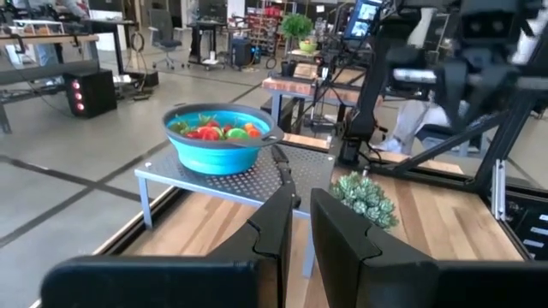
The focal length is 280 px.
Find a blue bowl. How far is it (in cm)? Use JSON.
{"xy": [211, 157], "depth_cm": 43.0}
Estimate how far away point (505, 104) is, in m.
0.285
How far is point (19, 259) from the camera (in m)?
1.448
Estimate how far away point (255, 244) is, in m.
0.063
